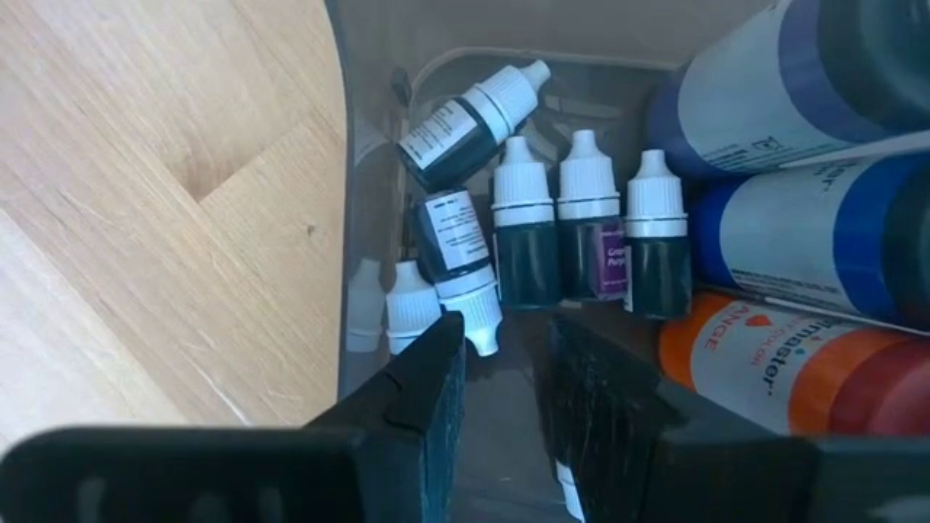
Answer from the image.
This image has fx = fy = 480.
To face the dark bottle at pixel x=451, y=146 head-on, the arm should shift in its camera frame up.
Relative to my fingers, the dark bottle at pixel x=451, y=146 is on my left.
Depth-wise, along the approach, the dark bottle at pixel x=451, y=146 lies in front of the fingers by 1.3 inches.
